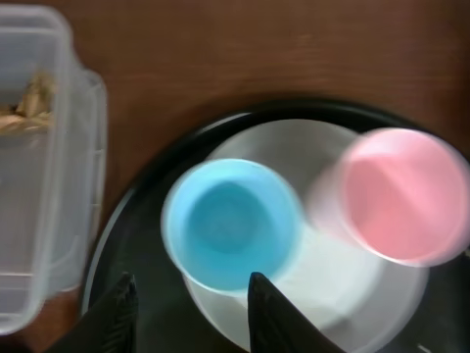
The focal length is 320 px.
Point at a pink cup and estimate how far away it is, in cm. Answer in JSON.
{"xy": [396, 200], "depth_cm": 20.1}
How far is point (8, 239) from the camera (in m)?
0.271
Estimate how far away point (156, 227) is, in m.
0.269
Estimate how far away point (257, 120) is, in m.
0.267
